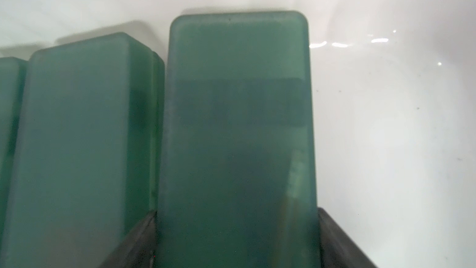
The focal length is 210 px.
Are the gripper fingertips closer than 3.3 cm to the green case located at (238, 226)? Answer yes or no.
=> yes
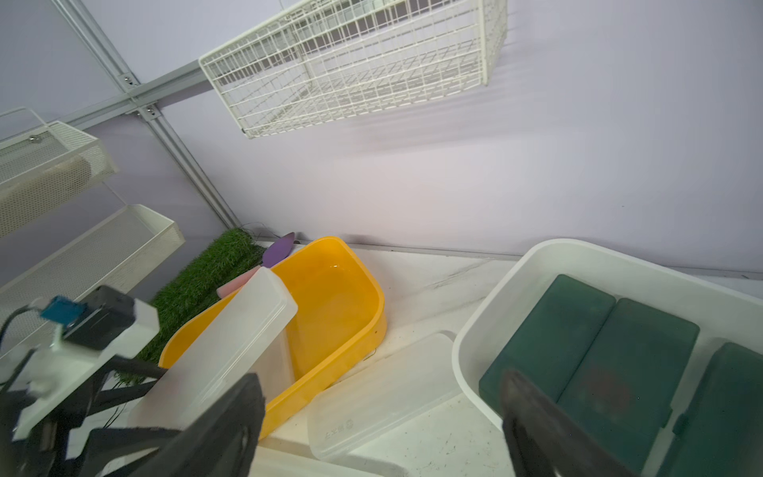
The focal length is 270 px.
Are the gripper fingertips closer than 70 cm to the yellow plastic tub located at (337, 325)? Answer yes or no.
=> yes
